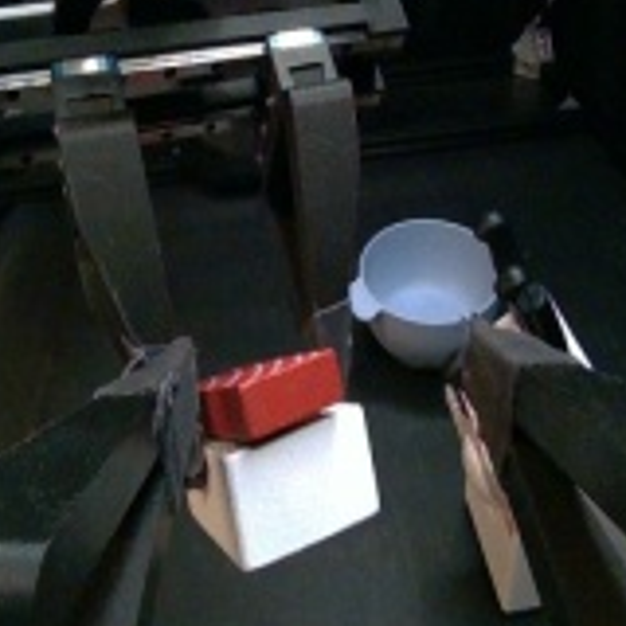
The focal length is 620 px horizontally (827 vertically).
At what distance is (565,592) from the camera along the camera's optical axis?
110 millimetres

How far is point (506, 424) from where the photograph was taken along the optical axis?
12.8 cm

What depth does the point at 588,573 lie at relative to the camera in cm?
11.1

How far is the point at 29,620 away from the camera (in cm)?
7.0

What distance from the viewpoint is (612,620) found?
10.6 cm

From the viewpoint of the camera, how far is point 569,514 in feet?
0.39

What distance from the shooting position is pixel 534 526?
0.387 ft

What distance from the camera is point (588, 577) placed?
11.1 centimetres

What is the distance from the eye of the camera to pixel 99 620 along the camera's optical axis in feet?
0.35

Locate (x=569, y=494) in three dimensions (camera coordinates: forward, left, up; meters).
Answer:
(0.119, -0.049, -0.026)
